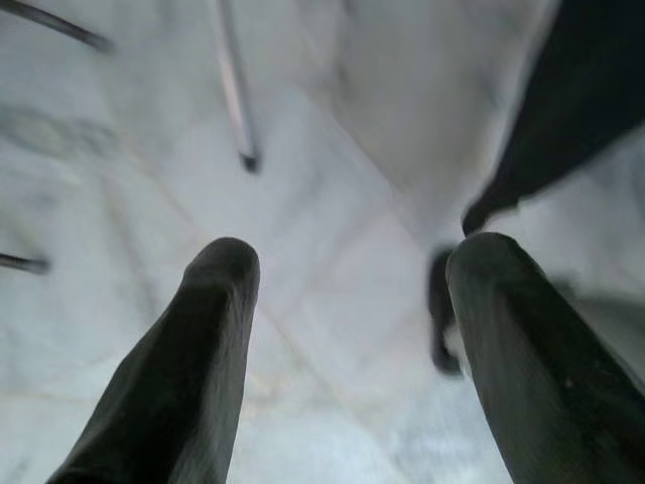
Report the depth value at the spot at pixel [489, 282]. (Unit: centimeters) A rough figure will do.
approximately 8 cm
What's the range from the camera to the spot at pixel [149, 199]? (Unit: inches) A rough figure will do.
approximately 24 in
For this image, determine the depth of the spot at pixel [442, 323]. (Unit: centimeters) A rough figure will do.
approximately 57 cm
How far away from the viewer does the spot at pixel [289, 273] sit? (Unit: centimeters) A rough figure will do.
approximately 60 cm
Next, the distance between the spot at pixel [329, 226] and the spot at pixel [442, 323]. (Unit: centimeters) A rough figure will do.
approximately 21 cm
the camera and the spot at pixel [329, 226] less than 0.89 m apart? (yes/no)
yes
